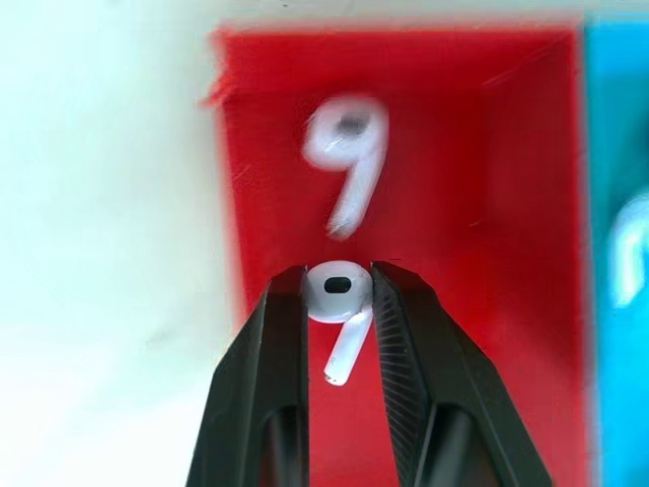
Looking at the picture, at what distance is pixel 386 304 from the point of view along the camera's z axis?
84 millimetres

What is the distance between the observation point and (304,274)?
0.311 feet

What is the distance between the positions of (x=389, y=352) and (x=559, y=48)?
0.257 feet

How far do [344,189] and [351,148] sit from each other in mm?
11

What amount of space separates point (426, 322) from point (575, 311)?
5.2 cm

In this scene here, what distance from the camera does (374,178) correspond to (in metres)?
0.11

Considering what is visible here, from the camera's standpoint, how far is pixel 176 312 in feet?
0.38

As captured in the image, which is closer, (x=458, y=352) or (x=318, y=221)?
(x=458, y=352)

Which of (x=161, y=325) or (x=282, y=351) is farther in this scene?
(x=161, y=325)

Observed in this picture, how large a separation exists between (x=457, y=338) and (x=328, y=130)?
0.202 feet

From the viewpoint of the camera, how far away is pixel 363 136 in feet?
0.34

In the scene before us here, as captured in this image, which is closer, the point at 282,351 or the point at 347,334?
the point at 282,351

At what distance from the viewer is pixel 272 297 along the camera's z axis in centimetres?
7.6

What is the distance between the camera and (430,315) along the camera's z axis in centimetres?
7.2

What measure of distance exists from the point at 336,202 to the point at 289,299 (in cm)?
4.1

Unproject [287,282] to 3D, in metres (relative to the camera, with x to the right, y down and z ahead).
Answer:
(-0.006, 0.008, 0.085)

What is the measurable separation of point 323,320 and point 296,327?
0.03 metres

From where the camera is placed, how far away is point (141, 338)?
4.66 inches

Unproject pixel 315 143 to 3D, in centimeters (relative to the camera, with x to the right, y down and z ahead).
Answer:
(0.0, -2.6, 10.5)

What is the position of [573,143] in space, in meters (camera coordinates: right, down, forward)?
(0.059, -0.023, 0.090)

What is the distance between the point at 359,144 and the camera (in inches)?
4.13
